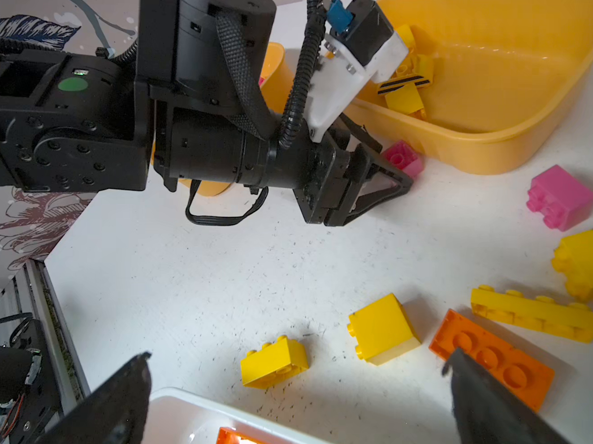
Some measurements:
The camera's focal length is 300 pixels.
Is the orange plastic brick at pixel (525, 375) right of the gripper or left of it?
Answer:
Right.
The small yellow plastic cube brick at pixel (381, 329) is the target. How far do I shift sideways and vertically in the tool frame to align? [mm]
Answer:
60 millimeters to the right / 91 millimeters down.
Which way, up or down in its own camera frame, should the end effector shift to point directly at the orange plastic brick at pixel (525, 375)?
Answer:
Down.
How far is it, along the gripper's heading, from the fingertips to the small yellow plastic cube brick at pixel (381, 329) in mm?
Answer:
93 millimeters.
